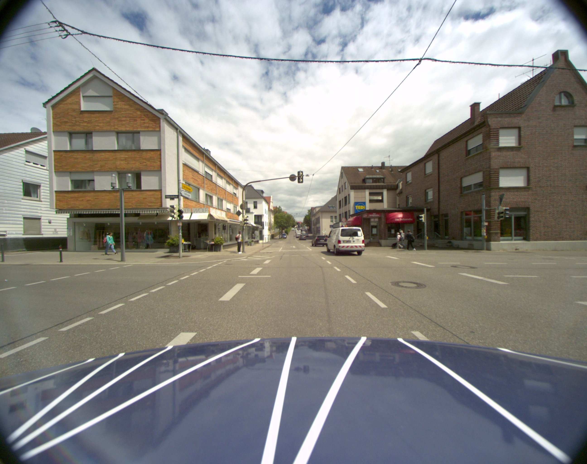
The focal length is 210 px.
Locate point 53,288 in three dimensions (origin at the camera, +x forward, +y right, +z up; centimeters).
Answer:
(623, -730, -164)

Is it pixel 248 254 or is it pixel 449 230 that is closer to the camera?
pixel 248 254

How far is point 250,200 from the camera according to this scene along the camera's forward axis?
147 feet

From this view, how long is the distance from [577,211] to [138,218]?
105ft

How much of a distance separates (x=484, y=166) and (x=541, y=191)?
4.18m

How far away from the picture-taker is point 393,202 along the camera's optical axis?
3790 cm

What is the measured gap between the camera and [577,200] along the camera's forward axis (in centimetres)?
1498

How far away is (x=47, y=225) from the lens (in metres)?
17.8

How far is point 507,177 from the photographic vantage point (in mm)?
15139

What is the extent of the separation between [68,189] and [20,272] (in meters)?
8.43

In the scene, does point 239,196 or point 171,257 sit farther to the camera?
point 239,196

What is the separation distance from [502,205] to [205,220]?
21705 millimetres

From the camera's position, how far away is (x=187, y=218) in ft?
49.3

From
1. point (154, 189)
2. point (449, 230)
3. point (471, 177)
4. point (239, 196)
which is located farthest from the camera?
point (239, 196)

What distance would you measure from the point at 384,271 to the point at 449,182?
16.6m

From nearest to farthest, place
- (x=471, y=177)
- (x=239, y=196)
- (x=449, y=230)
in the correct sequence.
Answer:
1. (x=471, y=177)
2. (x=449, y=230)
3. (x=239, y=196)

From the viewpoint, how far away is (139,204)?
47.0ft

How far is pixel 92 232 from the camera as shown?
16702 millimetres

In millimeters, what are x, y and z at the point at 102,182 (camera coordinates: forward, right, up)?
(14382, -13402, 3589)

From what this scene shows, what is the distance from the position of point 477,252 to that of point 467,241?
2788 millimetres

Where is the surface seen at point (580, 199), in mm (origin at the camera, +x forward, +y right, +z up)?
(14974, 20800, 2520)

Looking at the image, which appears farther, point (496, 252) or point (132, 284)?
point (496, 252)

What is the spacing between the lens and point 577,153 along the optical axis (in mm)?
14948
